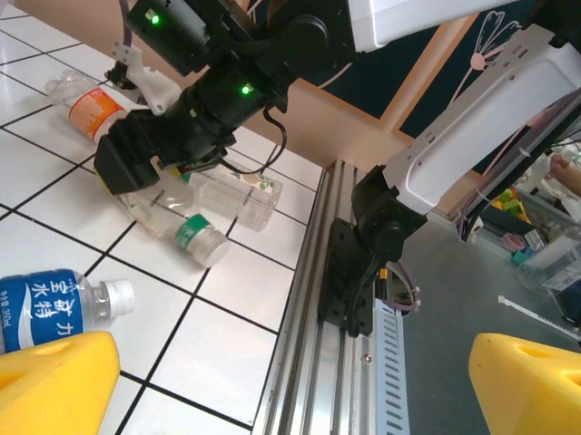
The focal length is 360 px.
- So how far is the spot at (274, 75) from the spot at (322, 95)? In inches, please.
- Roughly 17 inches.
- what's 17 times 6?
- 17 times 6 is 102.
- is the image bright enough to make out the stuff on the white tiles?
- Yes, the tiled area is well lit and the items on it are easy to make out.
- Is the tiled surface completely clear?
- No, there are several plastic bottles on it.
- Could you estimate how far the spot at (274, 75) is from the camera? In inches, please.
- It's roughly 11 inches from the lens.
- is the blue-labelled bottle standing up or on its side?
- lying on its side
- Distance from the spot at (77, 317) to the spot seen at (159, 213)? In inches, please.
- That's roughly 8 inches.
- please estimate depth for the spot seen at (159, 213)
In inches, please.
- Close to 17 inches.
